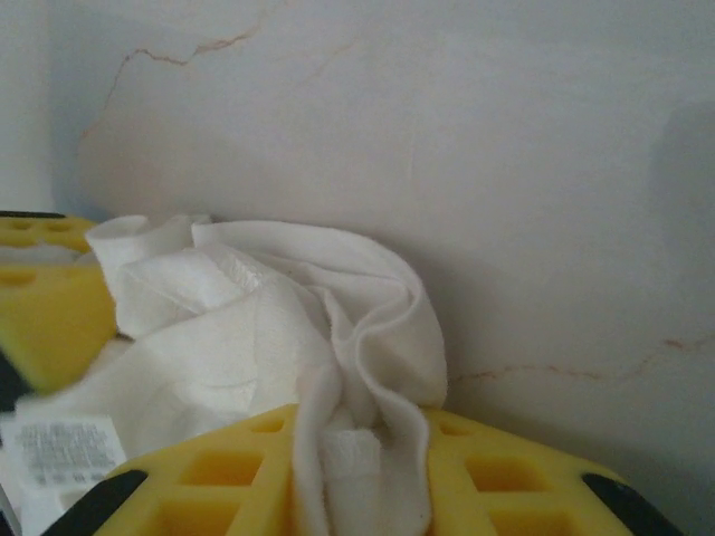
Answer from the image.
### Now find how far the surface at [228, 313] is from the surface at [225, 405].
~2.6 cm.

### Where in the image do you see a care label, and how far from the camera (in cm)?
[62, 447], 12.2 cm

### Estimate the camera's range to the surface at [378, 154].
~9.4 cm.

